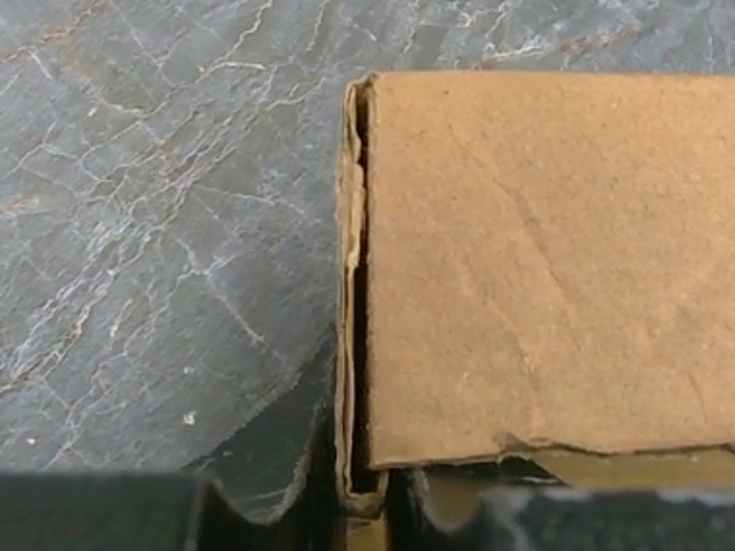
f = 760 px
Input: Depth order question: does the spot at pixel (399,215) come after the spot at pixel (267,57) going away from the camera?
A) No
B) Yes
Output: A)
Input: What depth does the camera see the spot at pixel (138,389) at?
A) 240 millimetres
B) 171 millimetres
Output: B)
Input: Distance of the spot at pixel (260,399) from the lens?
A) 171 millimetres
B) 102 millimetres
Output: A)
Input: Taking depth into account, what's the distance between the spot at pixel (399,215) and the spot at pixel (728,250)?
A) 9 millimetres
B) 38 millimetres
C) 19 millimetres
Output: B)
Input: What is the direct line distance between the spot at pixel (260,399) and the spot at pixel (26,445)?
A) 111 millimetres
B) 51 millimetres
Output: B)
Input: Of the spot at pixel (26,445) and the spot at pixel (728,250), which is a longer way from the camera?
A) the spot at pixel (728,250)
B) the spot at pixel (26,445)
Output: B)
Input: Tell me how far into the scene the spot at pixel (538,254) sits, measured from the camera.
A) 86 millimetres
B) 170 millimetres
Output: A)
